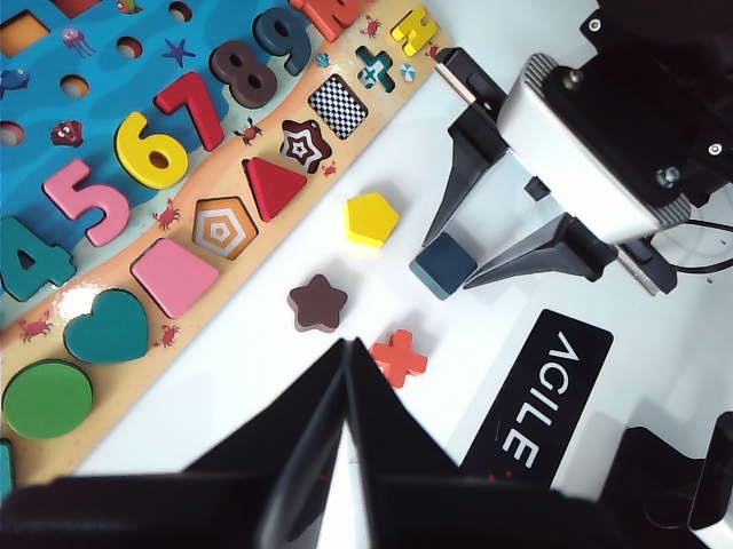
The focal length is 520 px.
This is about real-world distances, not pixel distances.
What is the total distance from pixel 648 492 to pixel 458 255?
21.8 cm

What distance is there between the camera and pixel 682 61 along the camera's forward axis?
0.173 meters

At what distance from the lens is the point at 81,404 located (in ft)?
0.783

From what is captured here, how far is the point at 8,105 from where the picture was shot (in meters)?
0.242

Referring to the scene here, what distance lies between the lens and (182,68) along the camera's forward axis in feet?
0.939

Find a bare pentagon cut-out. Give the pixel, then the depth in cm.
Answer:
[223,227], 29.0 cm

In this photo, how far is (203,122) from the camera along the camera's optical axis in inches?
11.06

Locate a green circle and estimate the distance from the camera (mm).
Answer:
[47, 399], 232 mm

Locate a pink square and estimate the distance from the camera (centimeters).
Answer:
(175, 276), 26.5 centimeters

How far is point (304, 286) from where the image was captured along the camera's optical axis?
293 millimetres

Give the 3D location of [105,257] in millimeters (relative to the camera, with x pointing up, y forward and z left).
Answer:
(9, 256, 132)

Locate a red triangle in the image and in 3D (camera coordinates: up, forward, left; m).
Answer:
(273, 187), at (0.051, 0.296, 0.058)

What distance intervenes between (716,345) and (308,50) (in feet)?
1.347

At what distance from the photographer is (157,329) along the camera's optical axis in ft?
0.865

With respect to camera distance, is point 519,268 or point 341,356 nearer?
point 341,356

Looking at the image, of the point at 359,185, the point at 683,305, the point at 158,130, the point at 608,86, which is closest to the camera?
the point at 608,86

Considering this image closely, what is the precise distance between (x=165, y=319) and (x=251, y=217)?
0.073m

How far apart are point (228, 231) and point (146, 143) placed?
61mm

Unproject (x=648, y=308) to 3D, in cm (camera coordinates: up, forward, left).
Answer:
(-2.6, 43.6, -22.9)

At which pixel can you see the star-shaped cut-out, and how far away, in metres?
[305, 144], 0.321 metres

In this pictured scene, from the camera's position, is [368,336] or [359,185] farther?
[359,185]

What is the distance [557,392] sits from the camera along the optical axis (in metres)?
0.379

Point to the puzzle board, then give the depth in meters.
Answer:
(189,300), 0.267 meters
